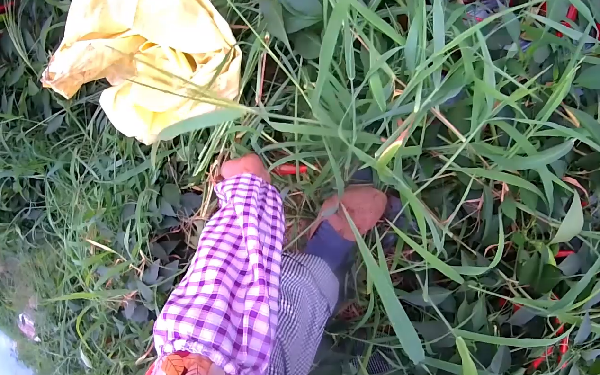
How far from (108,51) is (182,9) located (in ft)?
0.43

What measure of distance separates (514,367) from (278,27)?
69.7cm

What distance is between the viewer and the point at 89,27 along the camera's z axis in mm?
284

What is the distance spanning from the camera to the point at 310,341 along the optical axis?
0.42 m

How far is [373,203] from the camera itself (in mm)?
431

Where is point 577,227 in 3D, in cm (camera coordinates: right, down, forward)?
(28.8, 3.8, 19.6)

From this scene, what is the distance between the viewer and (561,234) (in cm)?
20.3

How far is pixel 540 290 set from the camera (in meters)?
0.24

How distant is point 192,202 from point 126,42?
0.38m

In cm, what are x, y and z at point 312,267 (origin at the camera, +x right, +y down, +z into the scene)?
(1.9, 12.7, 45.0)

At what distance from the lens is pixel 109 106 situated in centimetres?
40.9

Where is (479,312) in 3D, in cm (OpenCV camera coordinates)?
(22.5, 15.7, 29.0)

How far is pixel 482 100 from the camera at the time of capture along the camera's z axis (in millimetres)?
244

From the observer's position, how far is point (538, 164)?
0.20m

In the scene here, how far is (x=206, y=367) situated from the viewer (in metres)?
0.17
